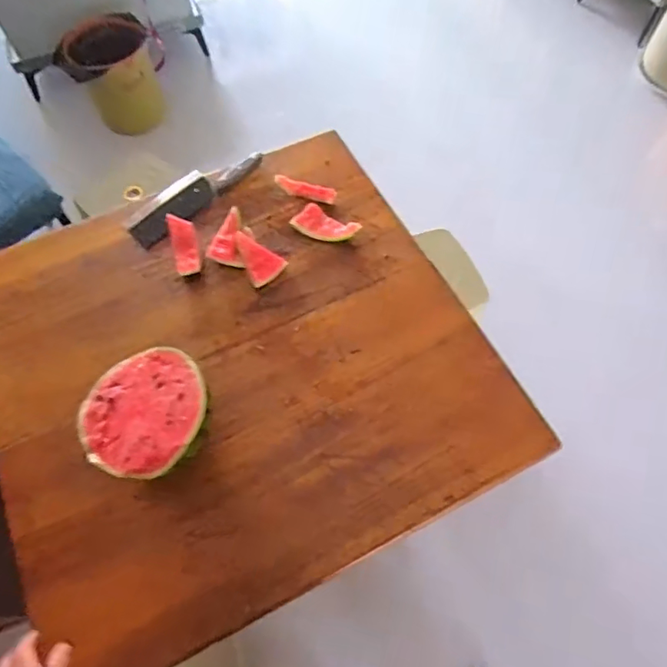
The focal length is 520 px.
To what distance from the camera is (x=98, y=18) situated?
1594 mm

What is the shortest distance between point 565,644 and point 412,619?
0.395m

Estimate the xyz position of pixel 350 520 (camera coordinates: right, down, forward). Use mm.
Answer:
(24, 266, 743)

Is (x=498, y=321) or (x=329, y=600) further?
(x=498, y=321)

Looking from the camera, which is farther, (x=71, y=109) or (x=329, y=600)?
(x=71, y=109)

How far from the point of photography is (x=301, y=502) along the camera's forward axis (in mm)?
754

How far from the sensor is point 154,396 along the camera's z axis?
0.724 metres

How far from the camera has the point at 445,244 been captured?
1.204m

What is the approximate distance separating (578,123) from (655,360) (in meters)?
1.035

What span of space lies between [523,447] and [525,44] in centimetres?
216.7

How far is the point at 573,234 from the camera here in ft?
7.725

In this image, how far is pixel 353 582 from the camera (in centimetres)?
149.4

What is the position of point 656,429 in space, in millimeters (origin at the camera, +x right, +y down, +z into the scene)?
(1293, 386, 2091)

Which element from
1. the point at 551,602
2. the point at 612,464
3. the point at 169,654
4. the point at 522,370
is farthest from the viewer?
the point at 522,370

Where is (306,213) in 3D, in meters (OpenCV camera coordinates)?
(-0.049, -0.217, 0.942)

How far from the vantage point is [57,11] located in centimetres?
160.8

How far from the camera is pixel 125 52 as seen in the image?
1.525m

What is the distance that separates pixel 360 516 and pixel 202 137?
1.628 m

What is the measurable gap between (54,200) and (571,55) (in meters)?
2.033

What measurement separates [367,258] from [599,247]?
174.9 cm

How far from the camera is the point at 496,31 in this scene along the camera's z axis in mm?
2376

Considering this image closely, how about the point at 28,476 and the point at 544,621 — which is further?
the point at 544,621

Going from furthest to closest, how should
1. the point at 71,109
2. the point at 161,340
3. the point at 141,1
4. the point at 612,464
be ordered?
the point at 612,464 > the point at 71,109 > the point at 141,1 > the point at 161,340
